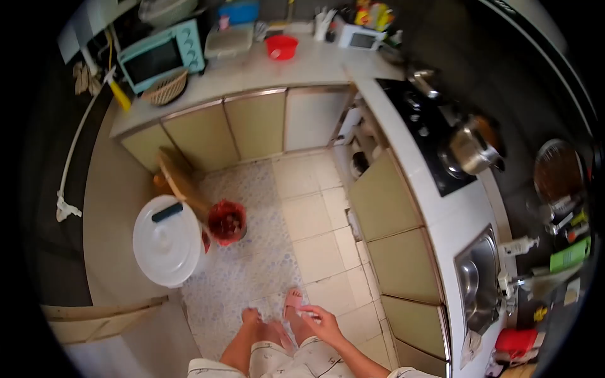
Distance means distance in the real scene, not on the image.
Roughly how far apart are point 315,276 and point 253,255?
442mm

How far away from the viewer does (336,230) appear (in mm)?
1348

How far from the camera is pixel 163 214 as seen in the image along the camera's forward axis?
0.751 m

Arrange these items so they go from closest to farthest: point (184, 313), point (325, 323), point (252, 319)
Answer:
point (325, 323), point (252, 319), point (184, 313)

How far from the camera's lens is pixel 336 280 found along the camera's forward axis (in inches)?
48.19

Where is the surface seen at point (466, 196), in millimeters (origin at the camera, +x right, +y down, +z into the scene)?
(765, 36, 727)

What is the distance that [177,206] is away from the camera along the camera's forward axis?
783 mm

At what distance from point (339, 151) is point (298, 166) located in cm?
35.7

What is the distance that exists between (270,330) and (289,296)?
0.500 metres

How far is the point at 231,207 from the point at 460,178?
4.044ft

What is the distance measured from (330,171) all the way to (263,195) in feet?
1.779

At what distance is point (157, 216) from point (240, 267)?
629 mm

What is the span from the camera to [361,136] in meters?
1.239

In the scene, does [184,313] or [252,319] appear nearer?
[252,319]

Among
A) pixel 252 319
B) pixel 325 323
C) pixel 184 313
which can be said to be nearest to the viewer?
pixel 325 323

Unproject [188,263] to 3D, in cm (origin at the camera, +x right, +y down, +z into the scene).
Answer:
(-56.1, 34.1, 70.2)

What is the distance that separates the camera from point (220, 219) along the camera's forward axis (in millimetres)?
1085

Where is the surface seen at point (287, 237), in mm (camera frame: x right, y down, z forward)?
(-159, 329, 1261)

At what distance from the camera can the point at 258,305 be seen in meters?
1.074

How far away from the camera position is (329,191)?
1412 millimetres

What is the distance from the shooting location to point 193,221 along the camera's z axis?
2.506 ft

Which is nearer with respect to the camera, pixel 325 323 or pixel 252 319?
pixel 325 323
